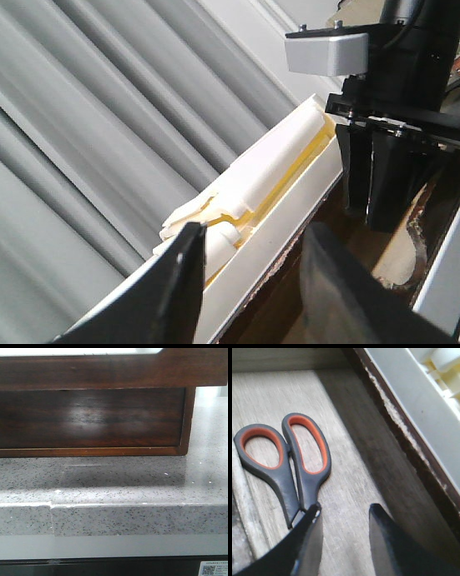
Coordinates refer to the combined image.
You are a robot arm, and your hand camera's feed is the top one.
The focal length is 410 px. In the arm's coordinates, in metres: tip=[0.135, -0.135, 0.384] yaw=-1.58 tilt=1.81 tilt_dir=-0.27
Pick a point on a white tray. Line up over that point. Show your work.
White tray: pixel (259, 197)
Where the gripper would land: (300, 301)
Error right in the image ≈ -0.006 m
Error up in the image ≈ 0.236 m
Image right, in the arm's axes = (cos(yaw), sin(yaw)) = (cos(-1.58), sin(-1.58)) = (-0.009, -1.000)
Image up, in the arm's axes = (-sin(yaw), cos(yaw)) = (1.000, -0.009)
Move = error right × image right + error up × image up = -0.006 × (-0.009, -1.000) + 0.236 × (1.000, -0.009) = (0.236, 0.004) m
Goal = tip + move = (0.135, -0.135) + (0.236, 0.004) = (0.371, -0.131) m
Distance to move = √(0.236² + 0.004²) = 0.236 m
Lined up already (within 0.02 m)? 0.236 ≥ 0.02, so no
